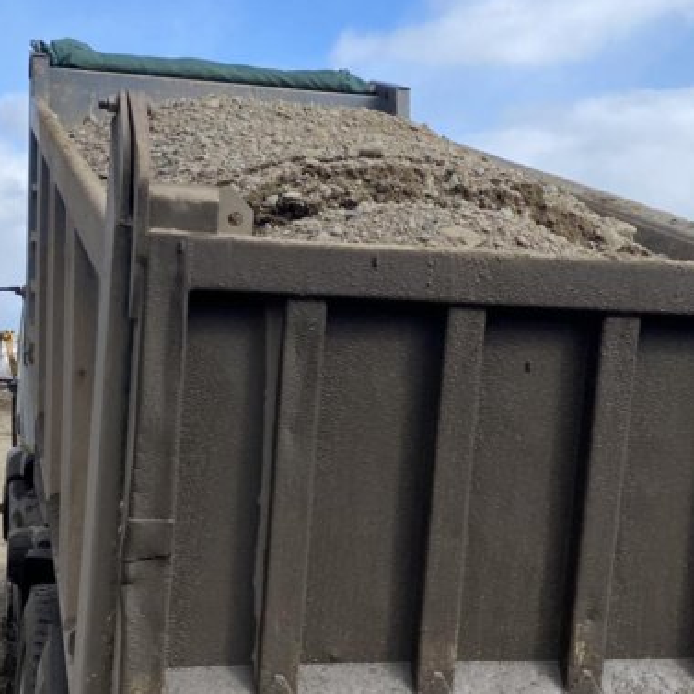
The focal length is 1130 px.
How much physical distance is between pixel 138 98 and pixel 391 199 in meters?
0.95

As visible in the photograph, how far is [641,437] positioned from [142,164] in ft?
4.41

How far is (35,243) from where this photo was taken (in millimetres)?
5941

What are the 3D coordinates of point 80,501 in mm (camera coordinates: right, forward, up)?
(-754, 3158, -437)

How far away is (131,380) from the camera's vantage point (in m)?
2.40

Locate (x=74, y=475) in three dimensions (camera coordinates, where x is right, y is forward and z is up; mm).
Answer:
(-795, 3264, -376)

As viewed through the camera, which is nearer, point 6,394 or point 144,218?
point 144,218

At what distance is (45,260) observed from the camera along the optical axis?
4875 mm

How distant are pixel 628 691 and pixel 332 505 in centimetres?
88

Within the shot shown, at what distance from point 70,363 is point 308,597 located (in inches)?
48.6

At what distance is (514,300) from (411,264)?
26 centimetres

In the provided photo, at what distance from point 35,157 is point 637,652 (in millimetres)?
4171

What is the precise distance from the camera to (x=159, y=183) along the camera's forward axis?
2415 mm

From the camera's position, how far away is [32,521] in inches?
197

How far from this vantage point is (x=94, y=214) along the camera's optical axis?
9.63 feet

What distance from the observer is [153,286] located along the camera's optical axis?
2349 millimetres

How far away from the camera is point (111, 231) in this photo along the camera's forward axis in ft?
7.91

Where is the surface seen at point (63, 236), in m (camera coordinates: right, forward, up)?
(-1.02, 4.05, 0.40)

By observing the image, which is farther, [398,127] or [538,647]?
[398,127]

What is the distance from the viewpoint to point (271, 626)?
2531 millimetres

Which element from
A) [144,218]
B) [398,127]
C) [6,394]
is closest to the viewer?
[144,218]

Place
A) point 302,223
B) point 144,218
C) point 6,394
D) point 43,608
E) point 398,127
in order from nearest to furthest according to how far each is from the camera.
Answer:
point 144,218
point 302,223
point 43,608
point 398,127
point 6,394

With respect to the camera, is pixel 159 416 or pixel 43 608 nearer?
pixel 159 416
